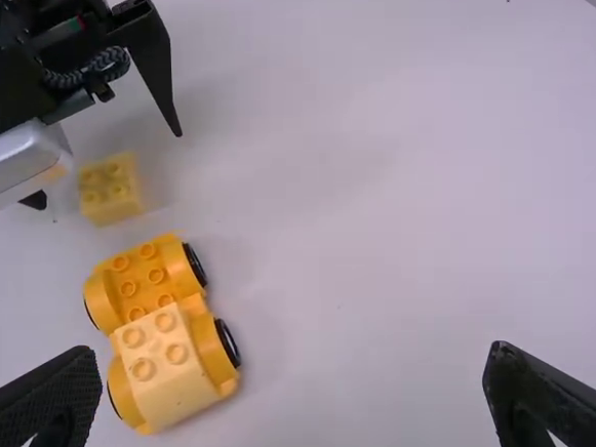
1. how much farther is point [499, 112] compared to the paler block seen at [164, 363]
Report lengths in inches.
Relative to the camera, point [499, 112] is deeper than the paler block seen at [164, 363] by 4.2 inches.
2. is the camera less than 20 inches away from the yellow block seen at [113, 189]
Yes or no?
yes
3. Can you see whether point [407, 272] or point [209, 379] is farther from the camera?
Between point [407, 272] and point [209, 379], the one lying at greater depth is point [407, 272].
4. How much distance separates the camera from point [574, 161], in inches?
Relative to the camera, point [574, 161] sits at a depth of 10.4 inches.
